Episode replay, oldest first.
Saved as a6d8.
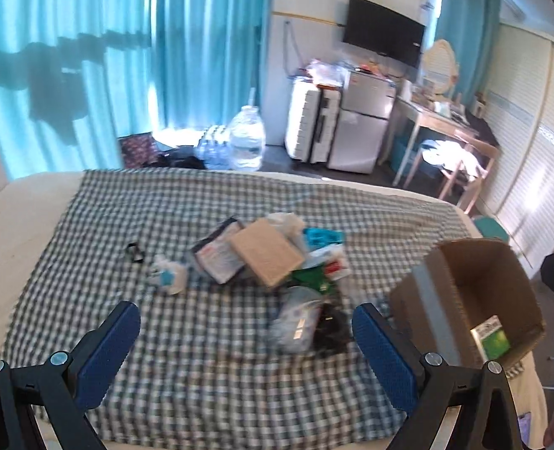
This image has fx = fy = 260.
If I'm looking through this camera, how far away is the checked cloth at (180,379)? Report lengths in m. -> Maybe 0.288 meters.
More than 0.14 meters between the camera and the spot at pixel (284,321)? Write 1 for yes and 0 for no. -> 1
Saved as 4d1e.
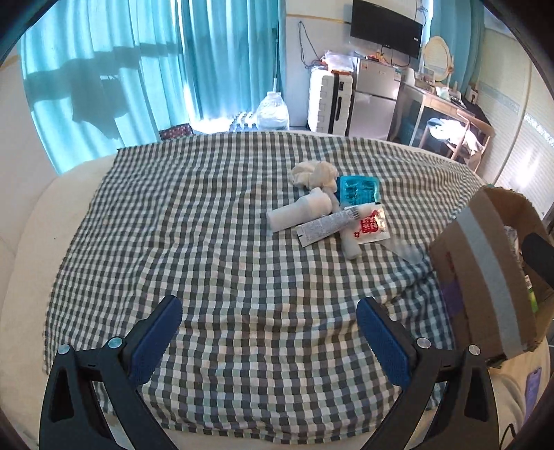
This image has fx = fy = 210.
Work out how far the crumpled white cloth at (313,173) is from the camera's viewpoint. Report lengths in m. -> It's about 0.333 meters away.
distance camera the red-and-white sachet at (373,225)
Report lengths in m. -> I'd say 0.304 meters.
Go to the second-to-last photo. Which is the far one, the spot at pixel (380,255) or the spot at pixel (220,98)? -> I think the spot at pixel (220,98).
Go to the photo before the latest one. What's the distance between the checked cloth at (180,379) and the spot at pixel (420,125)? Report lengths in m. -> Roughly 2.103 meters in a straight line.
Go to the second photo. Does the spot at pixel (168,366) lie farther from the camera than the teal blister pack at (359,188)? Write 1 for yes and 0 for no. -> 0
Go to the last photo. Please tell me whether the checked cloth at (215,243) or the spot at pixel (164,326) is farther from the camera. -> Looks like the checked cloth at (215,243).
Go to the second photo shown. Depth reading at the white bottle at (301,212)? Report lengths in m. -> 0.310 meters or so.
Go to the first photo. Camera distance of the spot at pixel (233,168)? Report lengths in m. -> 1.724 meters, roughly.
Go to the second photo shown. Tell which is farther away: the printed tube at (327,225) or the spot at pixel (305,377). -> The printed tube at (327,225) is more distant.
